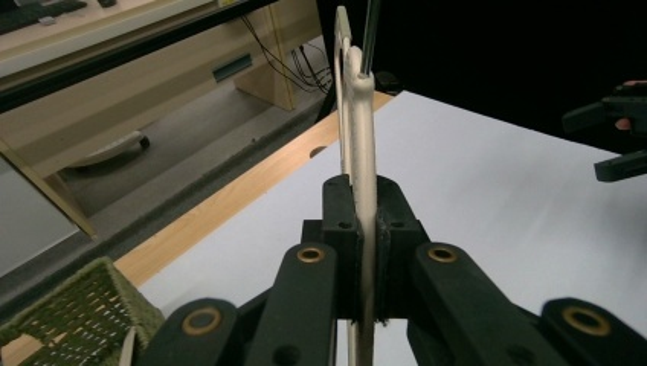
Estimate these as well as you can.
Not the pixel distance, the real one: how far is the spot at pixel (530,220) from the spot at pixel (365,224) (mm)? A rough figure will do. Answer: 450
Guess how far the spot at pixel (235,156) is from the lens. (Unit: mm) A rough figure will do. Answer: 1652
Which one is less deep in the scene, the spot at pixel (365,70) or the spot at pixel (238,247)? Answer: spot at pixel (365,70)
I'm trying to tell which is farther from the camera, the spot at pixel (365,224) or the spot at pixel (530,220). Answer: spot at pixel (530,220)
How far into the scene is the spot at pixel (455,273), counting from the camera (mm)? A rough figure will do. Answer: 66
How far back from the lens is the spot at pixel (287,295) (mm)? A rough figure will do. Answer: 60
